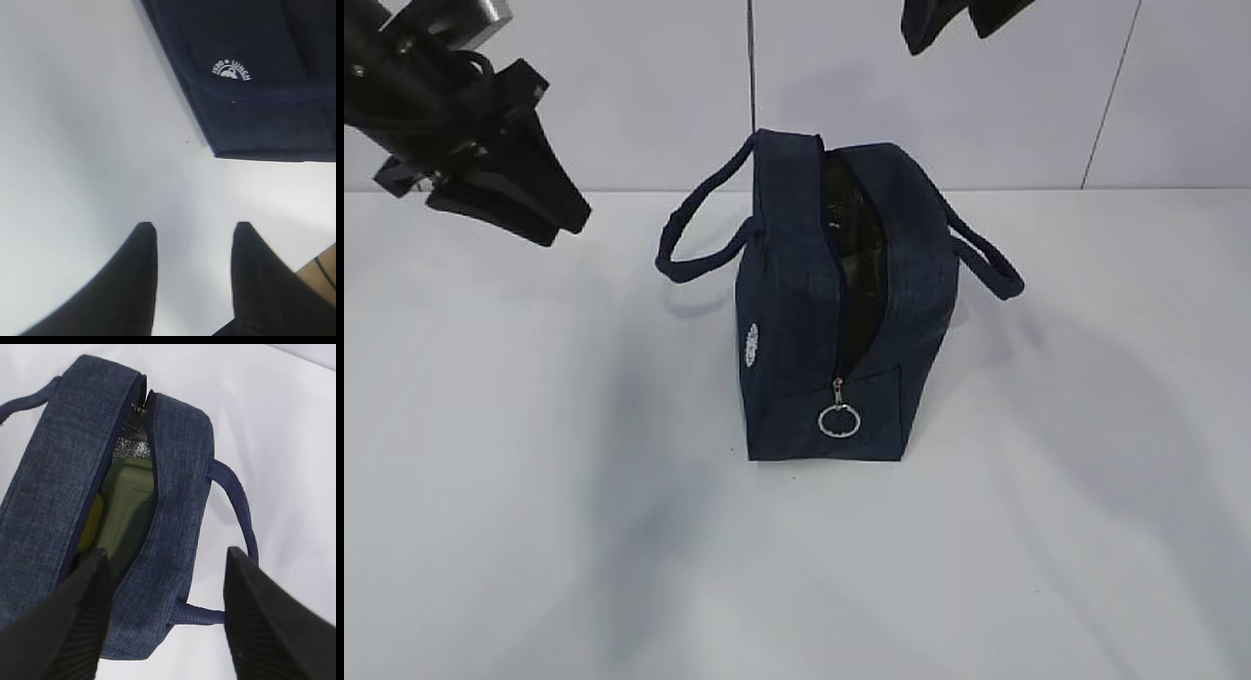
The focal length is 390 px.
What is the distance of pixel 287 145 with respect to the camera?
10.66 inches

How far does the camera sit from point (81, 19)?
30.7 centimetres

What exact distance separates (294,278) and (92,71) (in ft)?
0.880

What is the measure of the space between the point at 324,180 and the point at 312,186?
0.084 ft

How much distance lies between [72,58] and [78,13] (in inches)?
1.41

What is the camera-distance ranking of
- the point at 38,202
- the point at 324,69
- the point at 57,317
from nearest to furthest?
the point at 57,317, the point at 324,69, the point at 38,202

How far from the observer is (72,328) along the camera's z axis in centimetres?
7.0

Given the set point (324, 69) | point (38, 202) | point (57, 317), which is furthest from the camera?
point (38, 202)

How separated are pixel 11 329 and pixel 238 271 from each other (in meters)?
0.259

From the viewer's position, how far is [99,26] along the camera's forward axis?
12.43 inches

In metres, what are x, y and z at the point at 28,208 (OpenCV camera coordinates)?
(-0.104, 0.030, 0.304)

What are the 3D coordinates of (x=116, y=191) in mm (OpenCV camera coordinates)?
(-44, 20, 341)

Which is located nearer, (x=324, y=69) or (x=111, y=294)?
(x=111, y=294)

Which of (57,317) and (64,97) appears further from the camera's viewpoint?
(64,97)

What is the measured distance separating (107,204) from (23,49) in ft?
0.453

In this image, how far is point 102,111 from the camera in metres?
0.325

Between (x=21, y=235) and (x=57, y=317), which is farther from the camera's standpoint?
(x=21, y=235)

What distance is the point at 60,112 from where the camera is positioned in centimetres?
30.7

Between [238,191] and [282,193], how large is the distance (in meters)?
0.072

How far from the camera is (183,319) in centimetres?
39.9

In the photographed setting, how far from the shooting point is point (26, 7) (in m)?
0.285

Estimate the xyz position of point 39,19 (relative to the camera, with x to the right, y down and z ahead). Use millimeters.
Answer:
(-94, -109, 291)

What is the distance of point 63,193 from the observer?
317mm
